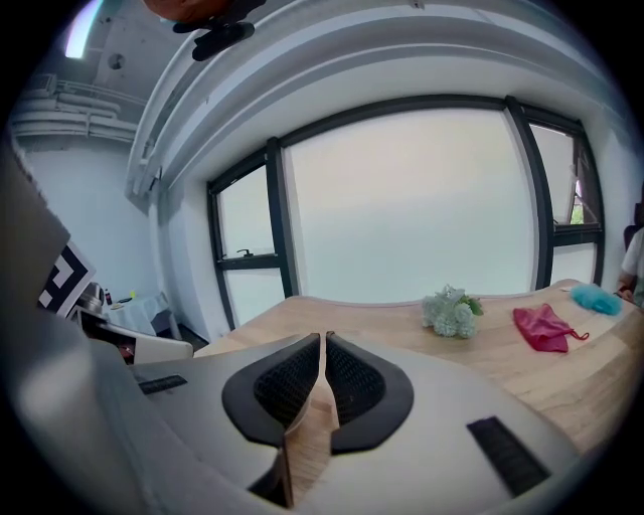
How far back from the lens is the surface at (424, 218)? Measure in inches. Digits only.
27.2
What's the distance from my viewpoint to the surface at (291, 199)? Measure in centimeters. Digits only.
98.5
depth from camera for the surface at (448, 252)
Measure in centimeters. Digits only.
66.0
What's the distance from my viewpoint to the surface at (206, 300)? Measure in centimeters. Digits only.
120.5
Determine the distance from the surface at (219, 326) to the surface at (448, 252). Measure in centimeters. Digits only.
194.5
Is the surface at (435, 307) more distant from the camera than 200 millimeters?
Yes
